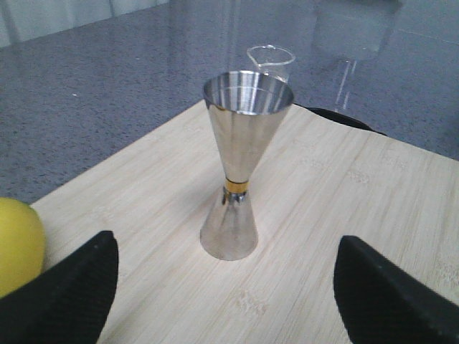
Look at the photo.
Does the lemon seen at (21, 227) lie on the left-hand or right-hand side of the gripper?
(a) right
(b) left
b
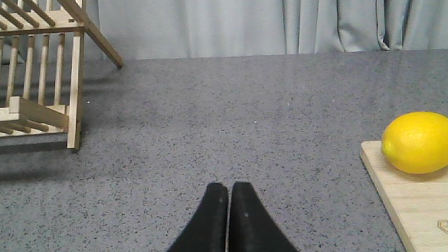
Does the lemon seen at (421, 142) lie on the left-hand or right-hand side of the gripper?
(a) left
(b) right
b
